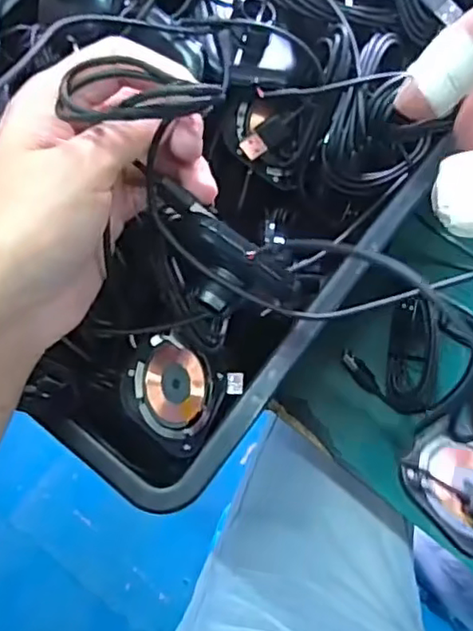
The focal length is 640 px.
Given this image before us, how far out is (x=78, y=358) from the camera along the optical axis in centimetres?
34.0

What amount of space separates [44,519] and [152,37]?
103.4cm

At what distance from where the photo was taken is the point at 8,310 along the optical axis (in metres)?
0.245

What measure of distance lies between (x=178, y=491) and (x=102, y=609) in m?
0.955

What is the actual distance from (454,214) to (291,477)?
443 mm

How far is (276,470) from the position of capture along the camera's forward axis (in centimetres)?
56.2

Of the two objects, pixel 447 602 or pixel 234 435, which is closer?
pixel 234 435

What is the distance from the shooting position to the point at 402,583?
55.0cm

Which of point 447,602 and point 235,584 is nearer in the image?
point 235,584

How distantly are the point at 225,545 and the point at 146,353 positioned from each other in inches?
11.63

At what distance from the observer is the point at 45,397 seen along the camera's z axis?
0.338 m

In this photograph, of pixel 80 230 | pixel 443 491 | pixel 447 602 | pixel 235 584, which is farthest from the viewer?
pixel 447 602

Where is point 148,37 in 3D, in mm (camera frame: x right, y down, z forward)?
(-41, -135, 314)

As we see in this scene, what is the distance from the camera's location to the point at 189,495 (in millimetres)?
323

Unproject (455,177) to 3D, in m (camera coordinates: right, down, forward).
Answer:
(0.048, -0.030, 0.134)

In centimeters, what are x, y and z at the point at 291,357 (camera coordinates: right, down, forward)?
(3.0, 2.2, 33.5)

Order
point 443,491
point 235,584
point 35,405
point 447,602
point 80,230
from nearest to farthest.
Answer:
point 80,230, point 443,491, point 35,405, point 235,584, point 447,602

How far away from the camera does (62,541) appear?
1174mm

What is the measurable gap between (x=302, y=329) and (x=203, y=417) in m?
0.068

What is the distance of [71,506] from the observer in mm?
1182

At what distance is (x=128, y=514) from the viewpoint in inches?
46.81

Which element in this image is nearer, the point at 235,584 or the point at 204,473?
the point at 204,473

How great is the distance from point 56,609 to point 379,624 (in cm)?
80.5
